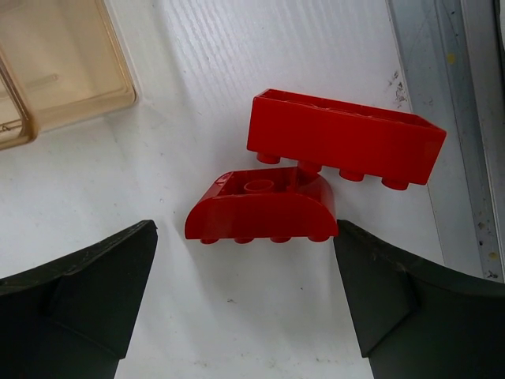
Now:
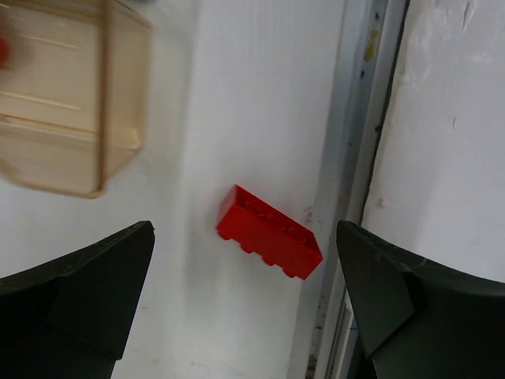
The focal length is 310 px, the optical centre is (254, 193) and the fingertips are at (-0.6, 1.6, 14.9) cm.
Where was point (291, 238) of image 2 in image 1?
[376, 122]
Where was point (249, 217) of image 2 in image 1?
[294, 111]
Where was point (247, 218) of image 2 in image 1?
[291, 115]
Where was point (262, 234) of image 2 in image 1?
[323, 132]
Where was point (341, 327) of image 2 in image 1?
out of view
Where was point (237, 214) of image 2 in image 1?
[269, 110]
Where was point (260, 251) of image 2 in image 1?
[334, 162]
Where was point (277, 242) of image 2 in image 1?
[352, 134]
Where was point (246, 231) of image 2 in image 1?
[298, 137]
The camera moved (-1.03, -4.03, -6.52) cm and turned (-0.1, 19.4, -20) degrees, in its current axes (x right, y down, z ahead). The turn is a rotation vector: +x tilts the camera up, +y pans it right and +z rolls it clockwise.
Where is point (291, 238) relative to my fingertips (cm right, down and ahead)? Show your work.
Match in image 1: (376, 122)
Lens distortion: small
Corrected for the turn = (376, 122) rotated by (0.1, -19.4, 20) degrees = (282, 152)
Disparity in y = 152 − 238 = -86 px
Pixels from centre = 152 − 193 = -41 px
Depth = (focal length × move down − pixels from centre × move ahead) ÷ disparity = (310 × (-4.03) − (-41) × (-6.52)) ÷ (-86) = (-1249.3 − 267.32) ÷ (-86) = -1516.62 ÷ (-86) = 17.6 cm
Right of the camera = (x − centre x) × depth ÷ focal length = (291 − 254) × 17.6 ÷ 310 = 2.1 cm
Down from the camera = (y − centre y) × depth ÷ focal length = (238 − 193) × 17.6 ÷ 310 = 2.6 cm
From the fingertips = (right, down, depth) − fingertips = (2.1, 2.6, 17.6) − (-0.6, 1.6, 14.9) = (2.7, 1.0, 2.7) cm
Between the fingers? no
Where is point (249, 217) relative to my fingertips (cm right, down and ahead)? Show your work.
Match in image 1: (294, 111)
Lens distortion: small
Corrected for the turn = (294, 111) rotated by (0.1, -19.4, 20) degrees = (216, 111)
Disparity in y = 111 − 217 = -106 px
Pixels from centre = 111 − 193 = -82 px
Depth = (focal length × move down − pixels from centre × move ahead) ÷ disparity = (310 × (-4.03) − (-82) × (-6.52)) ÷ (-106) = (-1249.3 − 534.64) ÷ (-106) = -1783.94 ÷ (-106) = 16.8 cm
Right of the camera = (x − centre x) × depth ÷ focal length = (249 − 254) × 16.8 ÷ 310 = -0.3 cm
Down from the camera = (y − centre y) × depth ÷ focal length = (217 − 193) × 16.8 ÷ 310 = 1.3 cm
From the fingertips = (right, down, depth) − fingertips = (-0.3, 1.3, 16.8) − (-0.6, 1.6, 14.9) = (0.3, -0.3, 1.9) cm
Between the fingers? maybe
